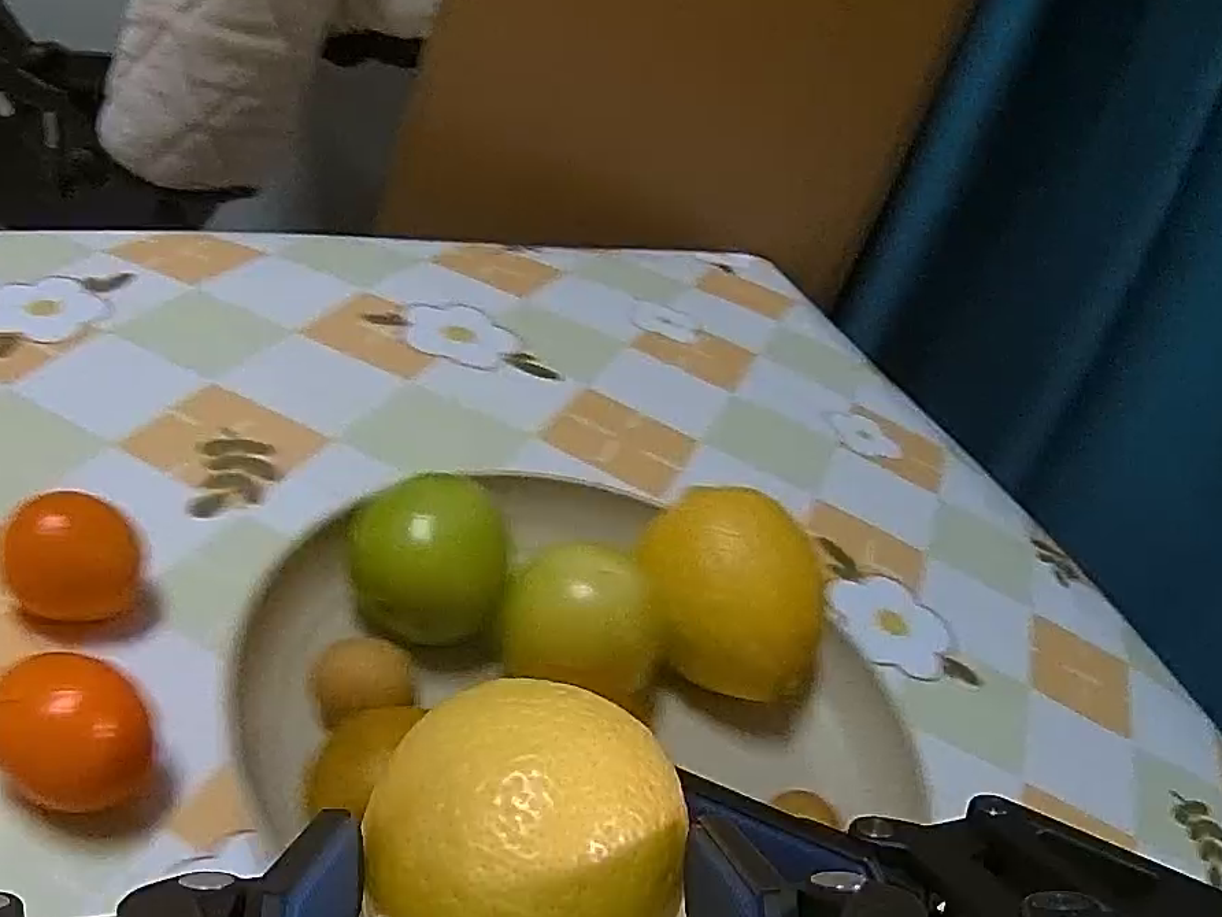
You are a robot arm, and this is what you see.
To pick up the green fruit at (424, 548), how wide is it across?
[A] 89 millimetres
[B] 42 millimetres
=> B
From where the camera stands, is the plate or the small brown round fruit at (363, 672) closer?
[A] the plate
[B] the small brown round fruit
=> B
